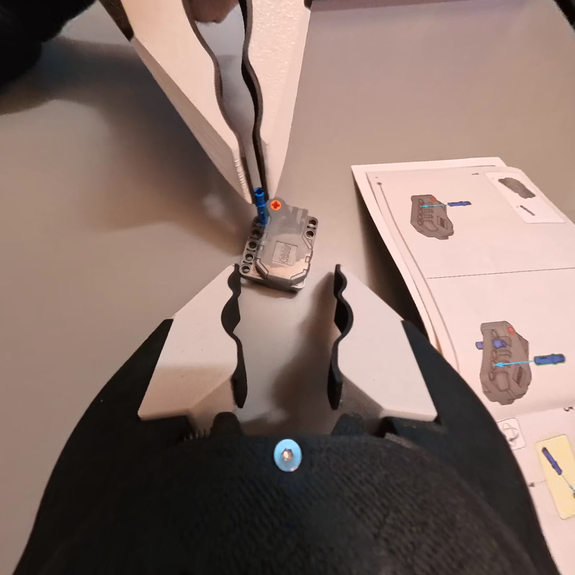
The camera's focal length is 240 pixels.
please estimate depth for the point at (85, 311)
Give it in inches. Answer: 5.5 inches
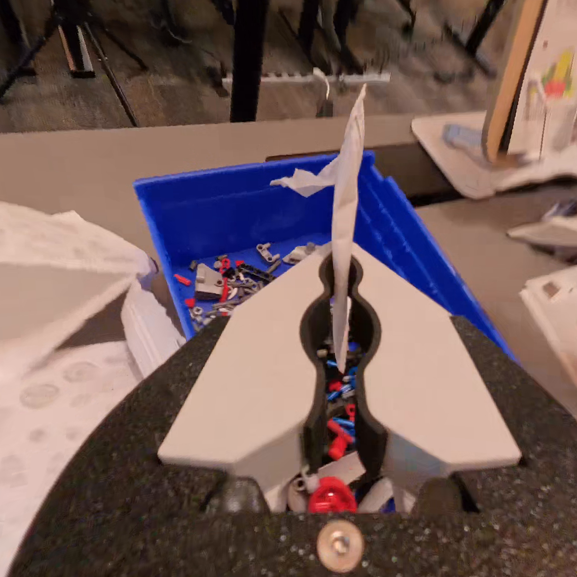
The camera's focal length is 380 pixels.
please estimate depth for the point at (95, 305)
Give it in inches. Answer: 11.5 inches
